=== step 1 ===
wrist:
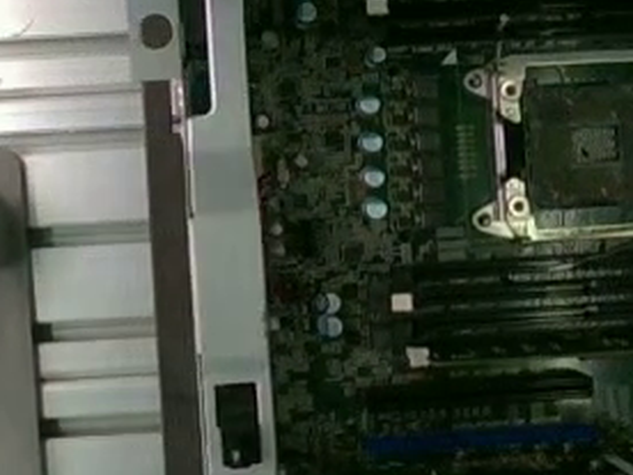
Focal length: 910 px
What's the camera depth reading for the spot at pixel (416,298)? The depth is 36.6 cm.
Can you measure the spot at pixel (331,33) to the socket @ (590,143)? I'd say 11.3 cm.
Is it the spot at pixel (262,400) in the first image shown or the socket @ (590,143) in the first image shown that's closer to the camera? The spot at pixel (262,400) in the first image shown, it seems.
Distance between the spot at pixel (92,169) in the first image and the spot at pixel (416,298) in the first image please Approximately 14.2 cm.
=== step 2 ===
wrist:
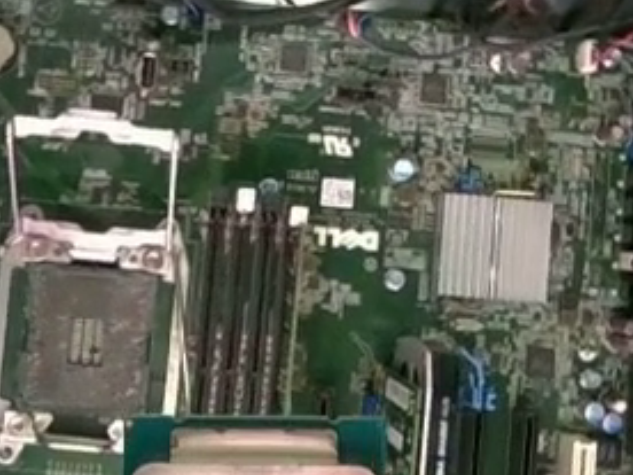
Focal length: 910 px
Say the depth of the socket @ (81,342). Estimated at 35.7 cm.
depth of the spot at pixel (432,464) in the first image Around 34.6 cm.
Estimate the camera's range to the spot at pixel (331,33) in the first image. That's 36.4 cm.
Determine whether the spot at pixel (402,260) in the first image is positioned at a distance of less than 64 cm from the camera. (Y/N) Y
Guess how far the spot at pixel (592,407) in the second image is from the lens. 37.9 cm, roughly.
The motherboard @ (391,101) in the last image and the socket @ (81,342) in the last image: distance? Around 15.8 cm, point to point.
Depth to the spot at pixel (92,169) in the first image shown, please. 37.3 cm from the camera.
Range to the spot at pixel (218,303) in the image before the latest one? It's roughly 21.3 cm from the lens.
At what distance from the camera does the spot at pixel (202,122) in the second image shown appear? Approximately 36.6 cm.
